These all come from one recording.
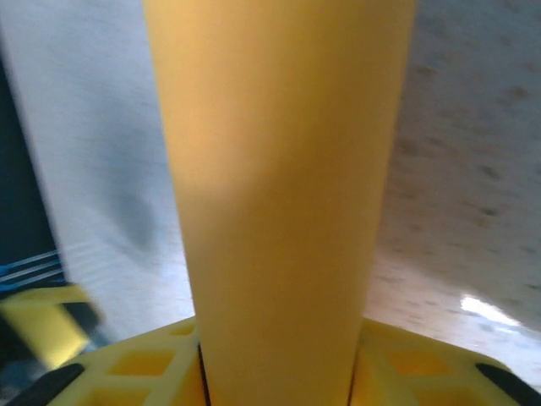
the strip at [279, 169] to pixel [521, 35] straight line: 7.0 cm
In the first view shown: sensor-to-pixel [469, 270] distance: 9.5 cm
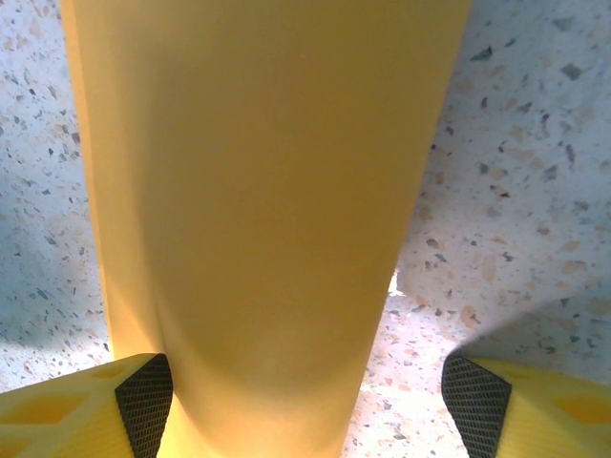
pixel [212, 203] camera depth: 8.7 cm
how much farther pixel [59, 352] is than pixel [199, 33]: 7.3 cm
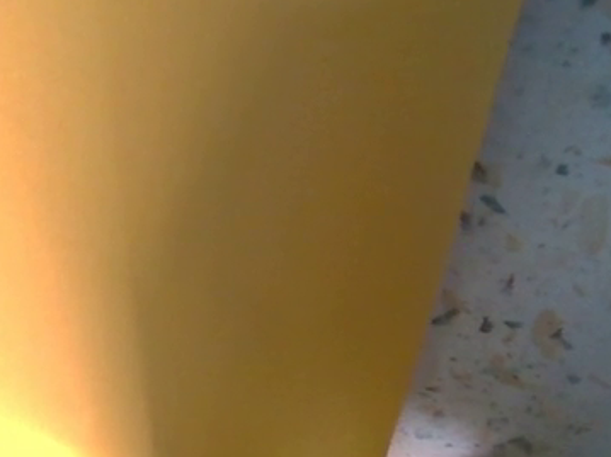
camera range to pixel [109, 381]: 9.1 cm
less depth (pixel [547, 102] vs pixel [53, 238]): pixel [547, 102]
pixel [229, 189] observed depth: 7.4 cm
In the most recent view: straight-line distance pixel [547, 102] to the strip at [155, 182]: 4.2 cm
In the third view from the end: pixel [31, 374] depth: 21.0 cm
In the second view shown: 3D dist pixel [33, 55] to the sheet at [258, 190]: 6.8 cm
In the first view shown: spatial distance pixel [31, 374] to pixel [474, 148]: 27.1 cm
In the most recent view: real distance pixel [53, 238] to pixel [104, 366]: 1.9 cm
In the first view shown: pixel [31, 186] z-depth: 54.5 cm
